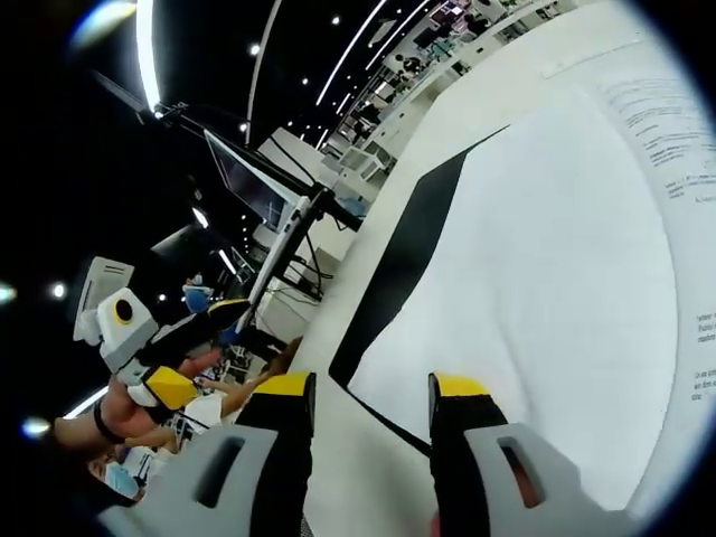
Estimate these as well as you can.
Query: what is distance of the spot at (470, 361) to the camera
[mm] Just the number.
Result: 113
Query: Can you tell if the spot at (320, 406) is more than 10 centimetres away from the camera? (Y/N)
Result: Y.
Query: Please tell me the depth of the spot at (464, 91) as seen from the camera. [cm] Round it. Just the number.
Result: 45
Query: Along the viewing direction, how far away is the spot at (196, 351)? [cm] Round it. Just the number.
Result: 19
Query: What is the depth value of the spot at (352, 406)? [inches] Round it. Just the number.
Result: 7
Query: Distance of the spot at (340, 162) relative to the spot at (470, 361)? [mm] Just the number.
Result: 3466
